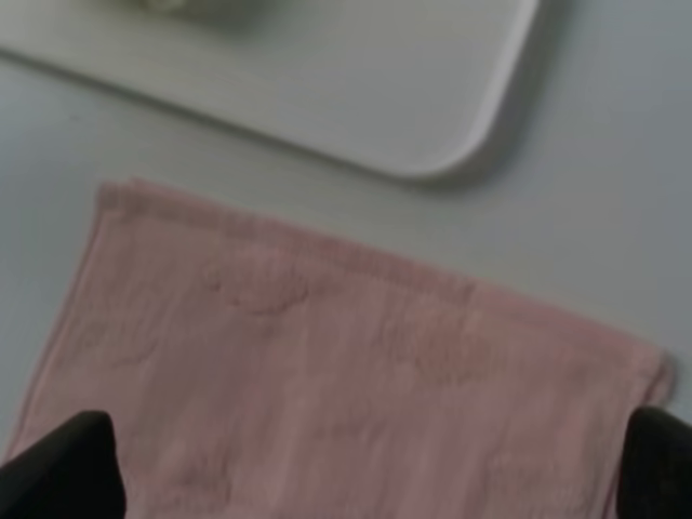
Q: how far the pink towel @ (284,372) from gripper fingers
A: Approximately 15.5 centimetres.
